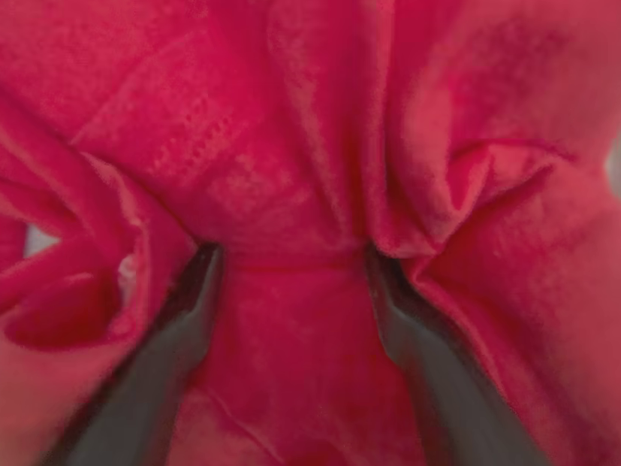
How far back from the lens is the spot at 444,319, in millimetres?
Approximately 80 mm.

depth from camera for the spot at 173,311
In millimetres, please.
75 mm, roughly.

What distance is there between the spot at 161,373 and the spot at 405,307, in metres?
Looks like 0.052 m.

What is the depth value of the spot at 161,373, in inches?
Looks like 2.6 in.

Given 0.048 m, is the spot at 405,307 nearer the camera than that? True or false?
False.

